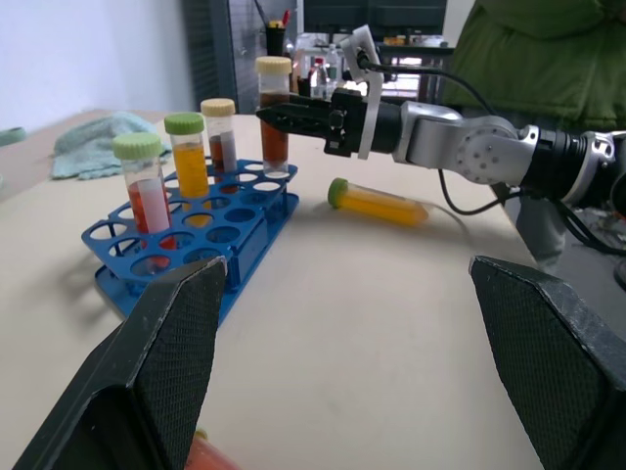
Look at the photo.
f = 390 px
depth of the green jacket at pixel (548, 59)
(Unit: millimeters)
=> about 855 millimeters
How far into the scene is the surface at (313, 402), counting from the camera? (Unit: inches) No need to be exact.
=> about 9 inches
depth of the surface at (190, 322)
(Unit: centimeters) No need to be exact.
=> about 8 centimeters
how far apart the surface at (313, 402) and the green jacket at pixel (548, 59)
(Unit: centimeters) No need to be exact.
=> about 96 centimeters
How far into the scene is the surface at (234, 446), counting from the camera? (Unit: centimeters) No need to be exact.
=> about 20 centimeters
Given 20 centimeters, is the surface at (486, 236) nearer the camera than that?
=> nope
